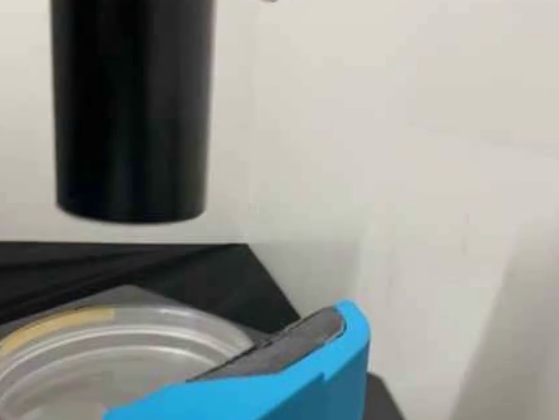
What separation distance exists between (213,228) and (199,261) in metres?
0.090

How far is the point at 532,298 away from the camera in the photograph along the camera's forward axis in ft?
1.059

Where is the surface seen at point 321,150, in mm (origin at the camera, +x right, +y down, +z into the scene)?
(46, -64, 650)

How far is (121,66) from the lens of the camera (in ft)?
0.503

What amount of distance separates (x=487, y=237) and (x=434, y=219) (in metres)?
0.063

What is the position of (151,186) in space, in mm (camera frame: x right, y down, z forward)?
(-35, -6, 163)

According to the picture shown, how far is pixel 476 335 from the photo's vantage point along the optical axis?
14.54 inches

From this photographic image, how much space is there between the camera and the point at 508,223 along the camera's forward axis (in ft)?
1.128

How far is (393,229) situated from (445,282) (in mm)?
85

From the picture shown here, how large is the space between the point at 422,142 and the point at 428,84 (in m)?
0.042

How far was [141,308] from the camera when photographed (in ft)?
0.793

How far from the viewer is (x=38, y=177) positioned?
0.882 metres

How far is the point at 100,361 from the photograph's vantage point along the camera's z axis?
230 mm

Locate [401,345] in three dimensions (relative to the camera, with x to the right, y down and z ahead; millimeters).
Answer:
(97, 108, 464)

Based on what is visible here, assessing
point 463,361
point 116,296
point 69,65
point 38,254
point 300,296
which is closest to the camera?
point 69,65

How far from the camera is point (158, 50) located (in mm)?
154

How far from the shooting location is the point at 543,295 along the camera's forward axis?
0.314 metres

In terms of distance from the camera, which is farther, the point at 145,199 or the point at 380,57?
the point at 380,57

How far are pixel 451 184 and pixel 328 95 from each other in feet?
0.854

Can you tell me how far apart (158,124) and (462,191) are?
0.277 m

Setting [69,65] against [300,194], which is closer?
[69,65]

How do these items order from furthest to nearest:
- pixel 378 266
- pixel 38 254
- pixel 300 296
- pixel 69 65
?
pixel 38 254
pixel 300 296
pixel 378 266
pixel 69 65

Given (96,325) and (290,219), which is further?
(290,219)
